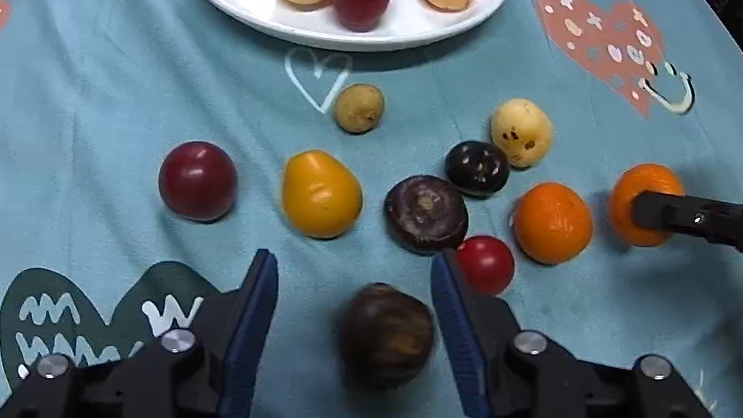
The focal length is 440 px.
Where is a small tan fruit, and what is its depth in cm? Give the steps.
Pixel: (358, 108)
Opposite edges: (332, 109), (384, 109)
Size in pixels = 384 - 332 = 52 px
Physical size ≈ 2.9 cm
Distance = focal length · physical size / size in pixels = 440 · 2.9 / 52 = 24.5 cm
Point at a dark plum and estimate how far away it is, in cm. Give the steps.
Pixel: (477, 168)
Opposite edges: (454, 145), (501, 190)
Size in pixels = √((501 - 454)² + (190 - 145)²) = 65 px
Physical size ≈ 3.5 cm
Distance = focal length · physical size / size in pixels = 440 · 3.5 / 65 = 23.7 cm
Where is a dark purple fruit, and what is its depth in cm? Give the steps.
Pixel: (425, 213)
Opposite edges: (385, 224), (465, 204)
Size in pixels = √((465 - 385)² + (224 - 204)²) = 82 px
Physical size ≈ 4.1 cm
Distance = focal length · physical size / size in pixels = 440 · 4.1 / 82 = 22.0 cm
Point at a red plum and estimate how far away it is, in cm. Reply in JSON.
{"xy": [197, 181], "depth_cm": 19.0}
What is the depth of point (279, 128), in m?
0.241
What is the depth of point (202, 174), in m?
0.191
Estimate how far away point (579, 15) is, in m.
0.332
